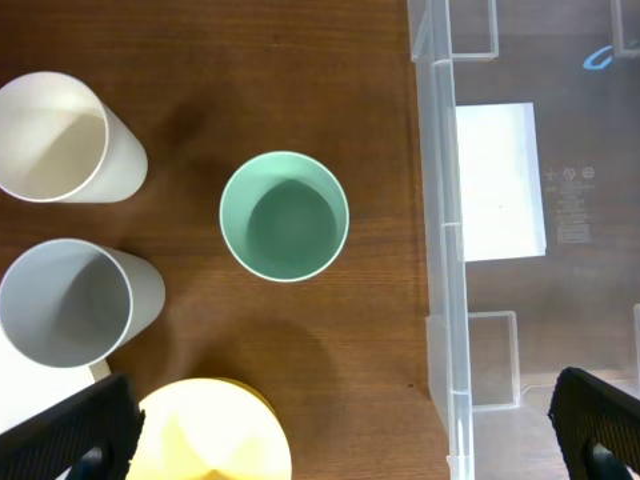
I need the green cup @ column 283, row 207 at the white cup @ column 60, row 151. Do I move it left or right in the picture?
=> left
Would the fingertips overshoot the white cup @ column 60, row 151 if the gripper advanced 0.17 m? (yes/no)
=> no
